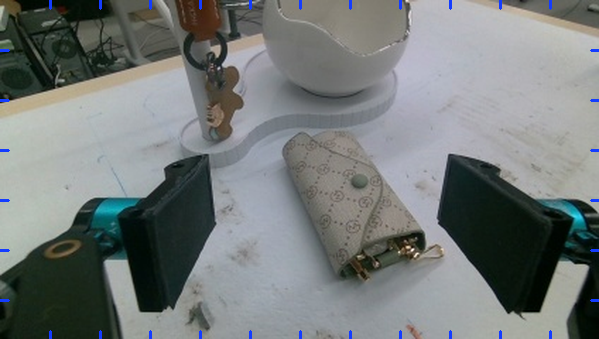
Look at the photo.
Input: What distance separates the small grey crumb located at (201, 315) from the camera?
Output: 16.5cm
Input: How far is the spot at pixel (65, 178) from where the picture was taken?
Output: 23.6cm
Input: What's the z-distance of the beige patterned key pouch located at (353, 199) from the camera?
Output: 18.6cm
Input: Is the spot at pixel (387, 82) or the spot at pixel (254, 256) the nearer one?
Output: the spot at pixel (254, 256)
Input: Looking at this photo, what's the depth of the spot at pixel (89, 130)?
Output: 27.8cm
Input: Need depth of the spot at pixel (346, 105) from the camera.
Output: 29.1cm
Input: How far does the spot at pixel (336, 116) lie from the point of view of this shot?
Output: 28.2cm
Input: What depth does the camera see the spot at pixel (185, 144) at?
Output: 24.8cm
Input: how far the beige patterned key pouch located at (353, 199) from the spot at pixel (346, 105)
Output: 13.2cm
